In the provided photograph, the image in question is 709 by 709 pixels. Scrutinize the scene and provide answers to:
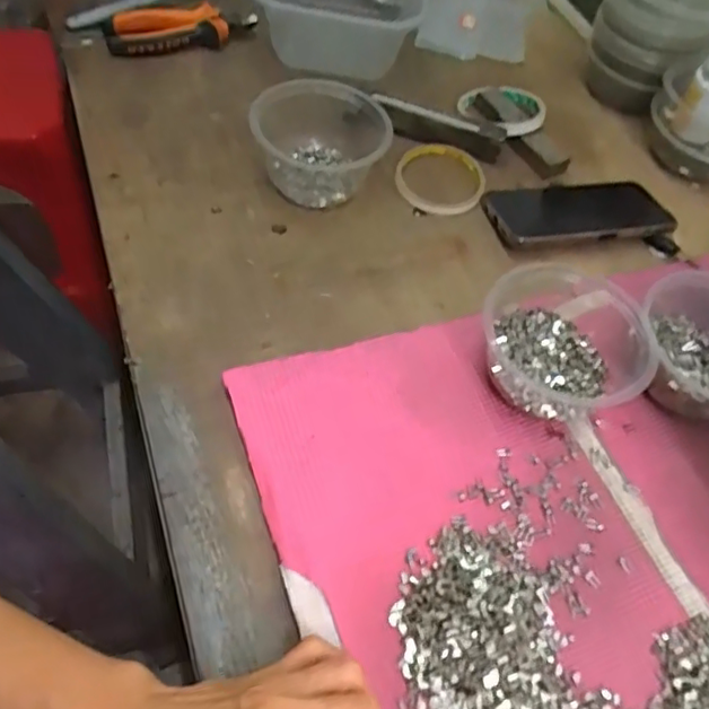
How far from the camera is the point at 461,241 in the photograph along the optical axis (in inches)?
22.36

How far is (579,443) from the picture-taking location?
460 mm

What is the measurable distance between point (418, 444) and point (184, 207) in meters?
0.28

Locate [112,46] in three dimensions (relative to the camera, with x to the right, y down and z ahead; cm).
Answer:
(-22.9, -29.1, 62.8)

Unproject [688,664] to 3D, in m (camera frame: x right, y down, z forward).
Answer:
(0.191, 0.177, 0.380)

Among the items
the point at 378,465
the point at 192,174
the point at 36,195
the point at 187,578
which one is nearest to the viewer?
the point at 187,578

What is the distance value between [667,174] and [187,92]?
1.551 feet

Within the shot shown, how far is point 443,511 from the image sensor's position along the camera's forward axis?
41.8cm

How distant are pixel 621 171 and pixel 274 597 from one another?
0.51 metres

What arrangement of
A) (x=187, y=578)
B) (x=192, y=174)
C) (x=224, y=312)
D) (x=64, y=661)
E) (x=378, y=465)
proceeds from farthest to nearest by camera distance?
(x=192, y=174), (x=224, y=312), (x=378, y=465), (x=187, y=578), (x=64, y=661)

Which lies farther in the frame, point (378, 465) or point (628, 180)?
point (628, 180)

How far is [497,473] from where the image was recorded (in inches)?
17.22

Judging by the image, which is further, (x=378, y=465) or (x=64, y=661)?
(x=378, y=465)

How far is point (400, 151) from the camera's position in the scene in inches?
23.96

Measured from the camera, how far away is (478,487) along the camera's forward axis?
16.91 inches

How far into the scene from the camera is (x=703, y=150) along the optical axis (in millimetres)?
625

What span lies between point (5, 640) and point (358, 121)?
0.48m

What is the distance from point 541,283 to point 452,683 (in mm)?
264

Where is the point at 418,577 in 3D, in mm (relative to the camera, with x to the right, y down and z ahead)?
(38, 131, 391)

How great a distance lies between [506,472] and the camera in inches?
17.30

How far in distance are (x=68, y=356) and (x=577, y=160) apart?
2.435ft

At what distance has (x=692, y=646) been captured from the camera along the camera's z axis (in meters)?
0.39
